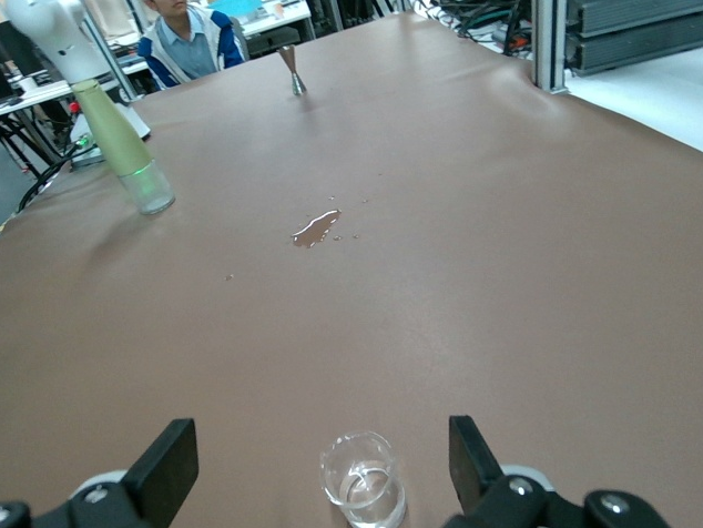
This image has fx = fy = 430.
Comparing pixel (278, 363) and pixel (630, 438), the more distant object is pixel (278, 363).
Relative to the camera, pixel (589, 312) sits at a depth of 38.6 centimetres.
Straight-line distance, pixel (335, 148) to pixel (278, 363): 51.1 centimetres.
Pixel (61, 58) has a depth from the camera of 102.5 centimetres.
The image puts pixel (335, 148) at a depth of 82.9 centimetres.
In this image, the depth of pixel (578, 72) is roughly 82.6 centimetres.
The vector from pixel (578, 72) to pixel (630, 438) has a length of 76.5 centimetres.
